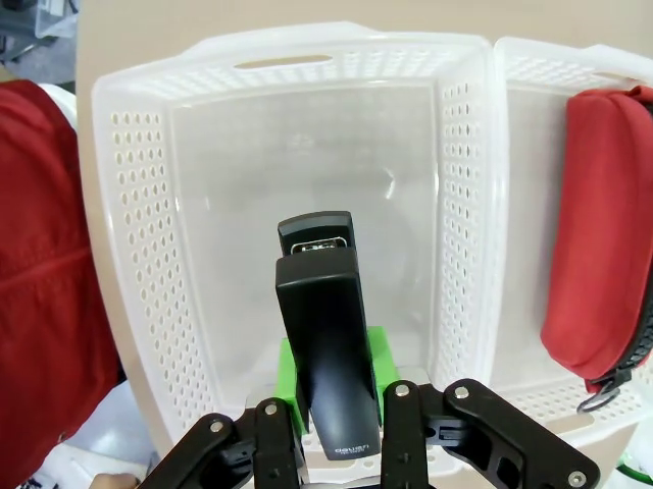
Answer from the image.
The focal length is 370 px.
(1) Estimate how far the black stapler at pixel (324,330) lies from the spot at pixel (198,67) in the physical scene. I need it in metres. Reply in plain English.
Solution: Best guess: 0.158 m.
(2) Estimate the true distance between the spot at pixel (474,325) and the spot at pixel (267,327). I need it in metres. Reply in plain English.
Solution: About 0.145 m, straight-line.
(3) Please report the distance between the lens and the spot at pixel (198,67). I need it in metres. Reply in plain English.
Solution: About 0.180 m.
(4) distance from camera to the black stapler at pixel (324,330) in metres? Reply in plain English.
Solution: Roughly 0.119 m from the viewpoint.
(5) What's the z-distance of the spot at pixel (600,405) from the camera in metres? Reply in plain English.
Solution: Somewhere near 0.208 m.
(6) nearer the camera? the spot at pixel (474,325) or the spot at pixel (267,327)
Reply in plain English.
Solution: The spot at pixel (474,325) is closer to the camera.
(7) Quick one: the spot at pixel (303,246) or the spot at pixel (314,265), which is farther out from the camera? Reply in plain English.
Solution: That's the spot at pixel (303,246).
